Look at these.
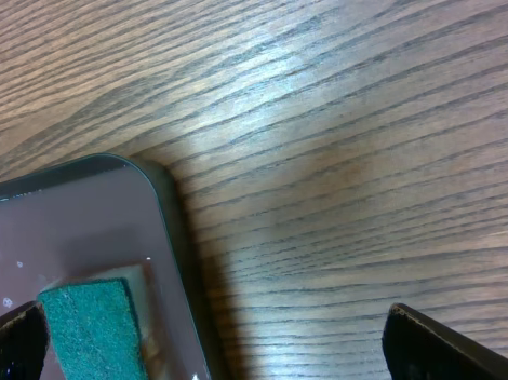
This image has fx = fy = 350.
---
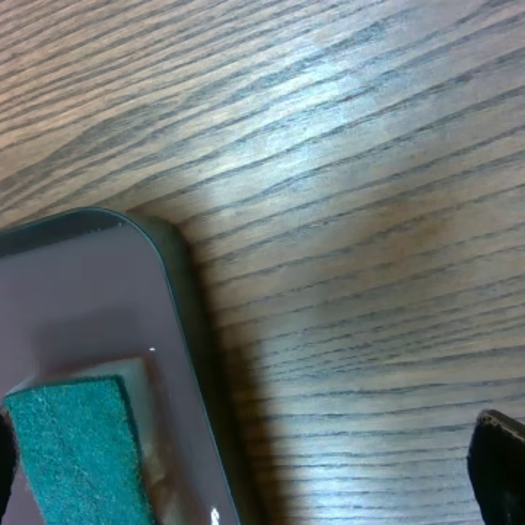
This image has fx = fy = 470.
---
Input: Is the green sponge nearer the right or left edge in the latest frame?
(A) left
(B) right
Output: A
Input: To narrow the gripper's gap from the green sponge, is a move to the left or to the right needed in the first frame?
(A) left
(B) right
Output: A
